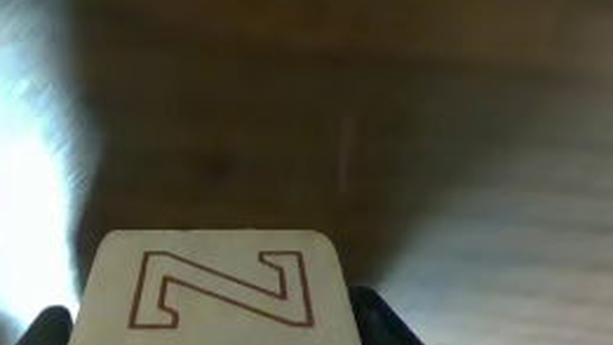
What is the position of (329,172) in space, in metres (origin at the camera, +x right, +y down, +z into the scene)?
(0.003, 0.000, 0.095)

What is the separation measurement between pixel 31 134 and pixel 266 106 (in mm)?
29

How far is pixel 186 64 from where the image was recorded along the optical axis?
8.6 centimetres

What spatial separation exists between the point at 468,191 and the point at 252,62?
0.03 m

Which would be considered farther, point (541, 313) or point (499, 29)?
point (541, 313)

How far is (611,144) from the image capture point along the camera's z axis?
0.316ft

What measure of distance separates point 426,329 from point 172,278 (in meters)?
0.04

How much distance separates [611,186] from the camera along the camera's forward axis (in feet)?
0.33

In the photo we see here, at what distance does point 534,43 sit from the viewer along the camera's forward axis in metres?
0.09

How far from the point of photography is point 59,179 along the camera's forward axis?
0.305 feet

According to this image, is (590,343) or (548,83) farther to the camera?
(590,343)

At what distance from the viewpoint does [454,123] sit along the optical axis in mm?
93

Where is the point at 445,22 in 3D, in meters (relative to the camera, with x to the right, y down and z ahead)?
(0.015, -0.017, 0.086)

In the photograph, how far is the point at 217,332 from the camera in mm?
81

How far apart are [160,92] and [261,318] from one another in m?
0.03

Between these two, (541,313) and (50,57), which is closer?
(50,57)

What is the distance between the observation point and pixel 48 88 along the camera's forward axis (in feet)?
0.28

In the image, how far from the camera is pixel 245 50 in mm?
86

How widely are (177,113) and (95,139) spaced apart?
0.01m

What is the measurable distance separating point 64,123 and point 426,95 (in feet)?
0.14

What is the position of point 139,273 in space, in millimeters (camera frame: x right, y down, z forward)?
(-20, 12, 90)
